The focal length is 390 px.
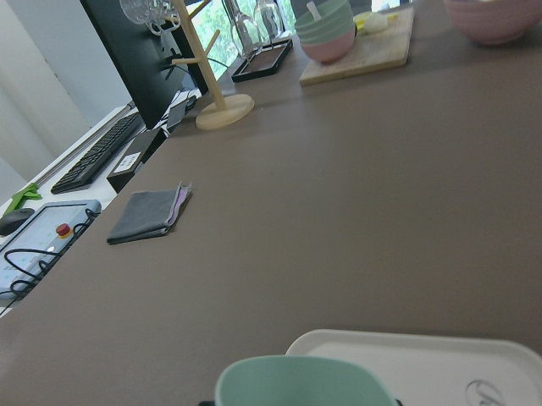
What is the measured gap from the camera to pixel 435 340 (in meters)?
0.344

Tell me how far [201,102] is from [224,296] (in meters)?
0.693

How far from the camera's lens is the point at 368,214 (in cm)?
51.4

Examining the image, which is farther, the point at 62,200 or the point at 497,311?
the point at 62,200

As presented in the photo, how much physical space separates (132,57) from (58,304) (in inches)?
22.97

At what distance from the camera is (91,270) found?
24.59 inches

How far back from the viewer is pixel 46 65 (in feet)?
6.697

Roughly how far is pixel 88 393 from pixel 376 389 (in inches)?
15.37

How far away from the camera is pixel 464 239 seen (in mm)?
433

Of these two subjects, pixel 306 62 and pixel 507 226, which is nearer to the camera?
pixel 507 226

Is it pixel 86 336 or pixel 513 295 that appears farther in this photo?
pixel 86 336

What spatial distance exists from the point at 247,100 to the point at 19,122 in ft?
6.105

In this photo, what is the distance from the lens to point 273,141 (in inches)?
29.94

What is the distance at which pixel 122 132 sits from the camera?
1302mm

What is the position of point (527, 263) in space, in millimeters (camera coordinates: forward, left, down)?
(385, -251, 57)

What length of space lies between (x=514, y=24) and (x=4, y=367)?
0.968 meters

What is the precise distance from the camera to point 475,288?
383mm

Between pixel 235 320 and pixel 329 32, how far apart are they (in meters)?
0.678

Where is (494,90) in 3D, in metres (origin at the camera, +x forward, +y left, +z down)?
(0.644, -0.366, -0.189)

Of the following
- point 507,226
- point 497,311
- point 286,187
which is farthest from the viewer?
point 286,187

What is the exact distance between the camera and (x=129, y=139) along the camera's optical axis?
128.4 centimetres

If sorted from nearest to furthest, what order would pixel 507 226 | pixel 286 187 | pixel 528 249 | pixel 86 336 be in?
pixel 528 249, pixel 507 226, pixel 86 336, pixel 286 187

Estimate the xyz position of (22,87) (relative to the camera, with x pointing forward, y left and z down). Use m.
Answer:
(2.107, 1.337, -0.634)
